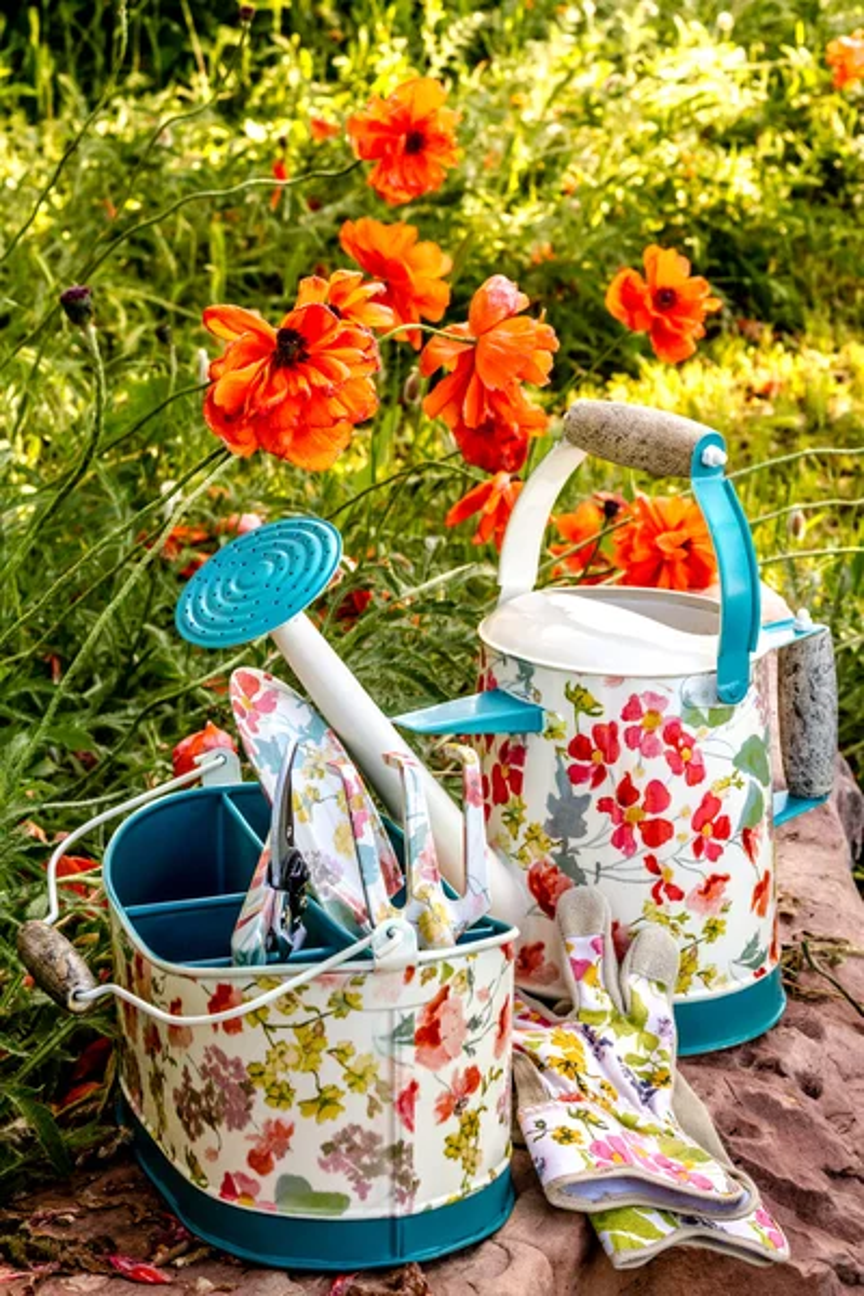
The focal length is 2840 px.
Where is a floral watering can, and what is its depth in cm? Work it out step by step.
Position in the image: (651, 739)
Opposite edges: (599, 402), (696, 1050)
Apparent span = √((696 − 599)² + (1050 − 402)²) = 655 px
Actual span ≈ 36.1 cm
Distance = focal length × actual span / apparent span = 2840 × 36.1 / 655 = 156.5 cm
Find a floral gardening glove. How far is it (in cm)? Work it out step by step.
Position in the image: (614, 1083)
Opposite edges: (567, 893), (649, 1204)
Apparent span = √((649 − 567)² + (1204 − 893)²) = 322 px
Actual span ≈ 17.0 cm
Distance = focal length × actual span / apparent span = 2840 × 17.0 / 322 = 149.9 cm
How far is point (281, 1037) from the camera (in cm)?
135.2
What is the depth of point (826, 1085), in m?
1.64
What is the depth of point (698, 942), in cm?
157.5
